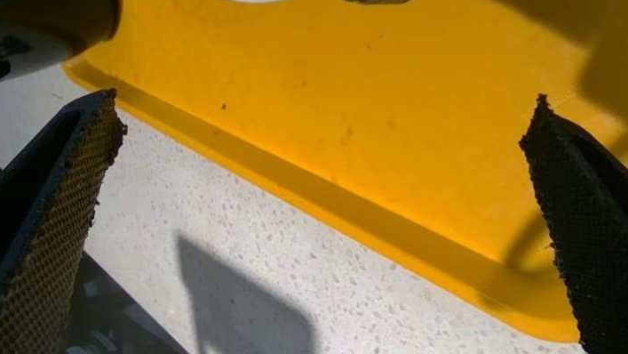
I need to know if point column 577, row 189 is closer than 7.1 cm to the camera. no
depth from camera for point column 528, row 315 18.1 cm
Give me the depth of point column 534, row 10. 16.3 cm
Estimate depth: point column 35, row 44. 30.0 cm
Depth to point column 258, row 223, please. 28.9 cm
how far away is point column 172, row 138 from the camera in this shot 32.4 cm
Compute the norm of the vector from point column 528, row 315 to point column 172, row 138. 21.3 cm
